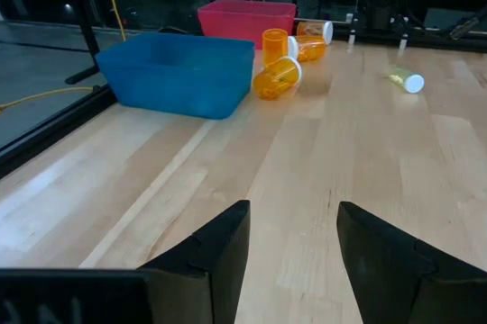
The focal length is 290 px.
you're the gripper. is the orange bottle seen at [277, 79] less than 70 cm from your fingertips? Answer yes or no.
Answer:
Yes
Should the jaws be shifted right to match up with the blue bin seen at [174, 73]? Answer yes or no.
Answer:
No
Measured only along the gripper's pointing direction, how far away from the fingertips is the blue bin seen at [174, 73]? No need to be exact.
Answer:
10 in
